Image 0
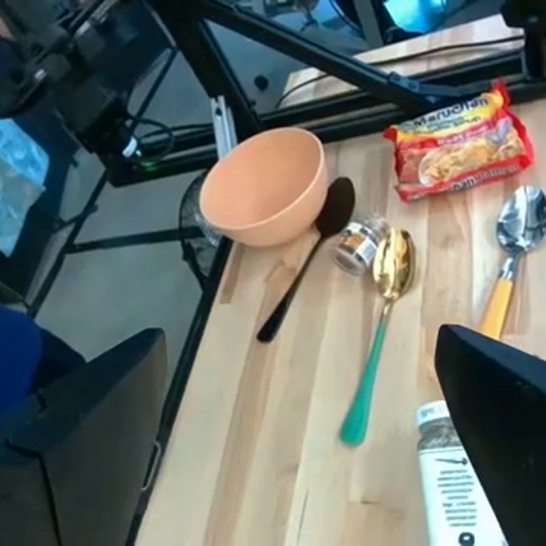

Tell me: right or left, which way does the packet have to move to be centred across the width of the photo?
left

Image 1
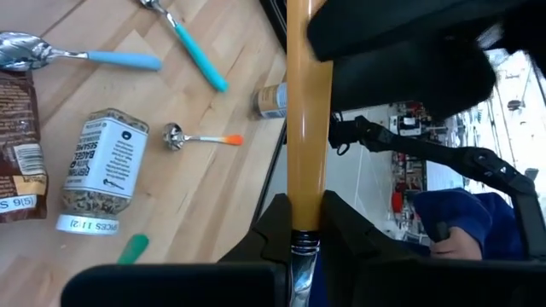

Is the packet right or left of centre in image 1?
left

